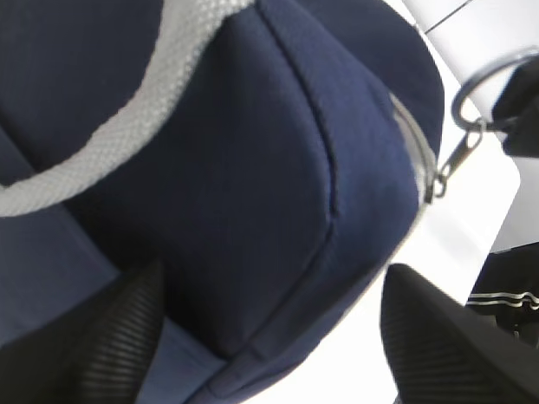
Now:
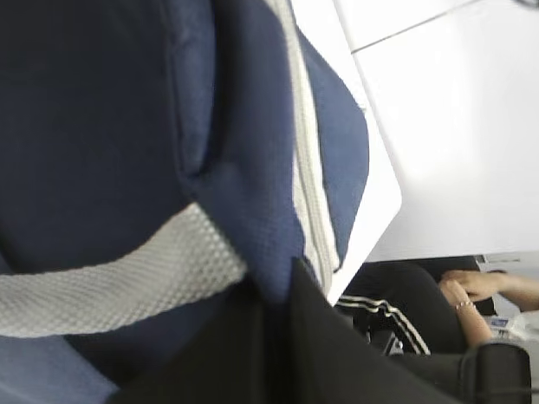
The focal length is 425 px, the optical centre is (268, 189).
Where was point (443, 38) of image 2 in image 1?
out of view
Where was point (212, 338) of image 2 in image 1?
on the gripper
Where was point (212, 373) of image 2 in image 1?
on the gripper
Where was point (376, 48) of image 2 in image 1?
[451, 22]
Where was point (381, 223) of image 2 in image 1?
[501, 204]
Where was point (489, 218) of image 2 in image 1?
out of view
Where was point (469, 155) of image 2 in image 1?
out of view
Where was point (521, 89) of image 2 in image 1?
out of view
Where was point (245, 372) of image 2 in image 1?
on the gripper
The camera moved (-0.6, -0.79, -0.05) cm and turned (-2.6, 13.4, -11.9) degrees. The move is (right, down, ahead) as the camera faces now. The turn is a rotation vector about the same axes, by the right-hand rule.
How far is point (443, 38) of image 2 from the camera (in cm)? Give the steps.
Same point in image 1: out of view, so can't triangulate
Depth by eye: about 66.7 cm
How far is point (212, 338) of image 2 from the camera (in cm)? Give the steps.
Same point in image 1: it moves with the camera, so can't triangulate
Depth by eye: about 7.8 cm
